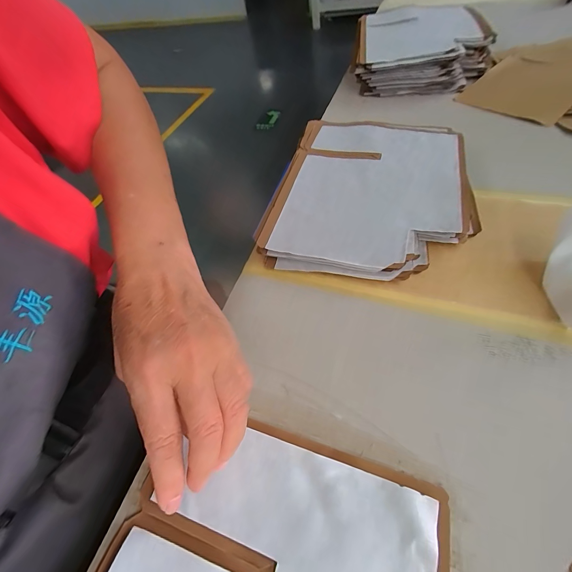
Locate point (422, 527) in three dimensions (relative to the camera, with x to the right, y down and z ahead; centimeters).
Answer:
(8.1, 14.4, 18.0)

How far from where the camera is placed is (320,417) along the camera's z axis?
0.740 feet

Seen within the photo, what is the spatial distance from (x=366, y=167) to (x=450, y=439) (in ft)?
0.953

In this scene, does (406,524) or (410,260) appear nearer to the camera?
(406,524)

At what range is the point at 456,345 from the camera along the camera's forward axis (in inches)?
9.55

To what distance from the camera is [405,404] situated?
0.224m

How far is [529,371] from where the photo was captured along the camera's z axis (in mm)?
226

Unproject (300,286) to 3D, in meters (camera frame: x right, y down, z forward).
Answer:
(0.014, 0.001, 0.294)

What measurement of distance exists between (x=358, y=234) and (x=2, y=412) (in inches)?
11.08

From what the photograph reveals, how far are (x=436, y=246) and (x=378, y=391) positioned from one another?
0.163 metres

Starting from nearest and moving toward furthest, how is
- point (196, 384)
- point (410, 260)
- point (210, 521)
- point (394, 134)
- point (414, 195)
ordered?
point (196, 384)
point (210, 521)
point (410, 260)
point (414, 195)
point (394, 134)

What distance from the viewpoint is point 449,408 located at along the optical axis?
0.716 feet

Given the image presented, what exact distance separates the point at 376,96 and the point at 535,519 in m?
0.557

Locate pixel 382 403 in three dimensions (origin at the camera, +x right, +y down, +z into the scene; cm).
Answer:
(7.3, 8.8, 22.6)

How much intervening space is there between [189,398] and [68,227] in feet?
0.434

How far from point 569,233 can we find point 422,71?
0.350m

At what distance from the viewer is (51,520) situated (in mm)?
193

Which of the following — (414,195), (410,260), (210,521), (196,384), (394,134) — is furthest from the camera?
(394,134)

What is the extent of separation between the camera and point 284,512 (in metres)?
0.193

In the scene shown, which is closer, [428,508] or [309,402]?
[428,508]

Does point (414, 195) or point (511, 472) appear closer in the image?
point (511, 472)

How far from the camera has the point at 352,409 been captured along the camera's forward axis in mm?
227

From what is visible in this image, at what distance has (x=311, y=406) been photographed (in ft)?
0.758
